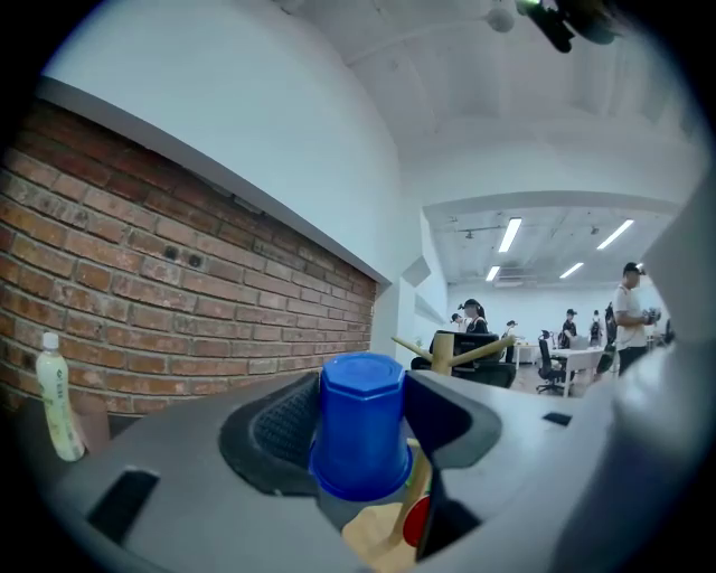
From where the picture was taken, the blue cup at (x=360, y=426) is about 70 mm away.
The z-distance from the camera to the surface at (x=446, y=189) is 1267 mm.
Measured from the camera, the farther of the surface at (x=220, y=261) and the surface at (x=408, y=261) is the surface at (x=408, y=261).
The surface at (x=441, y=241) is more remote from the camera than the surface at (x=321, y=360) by 2700 mm.
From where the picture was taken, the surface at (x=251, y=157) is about 362 mm away.
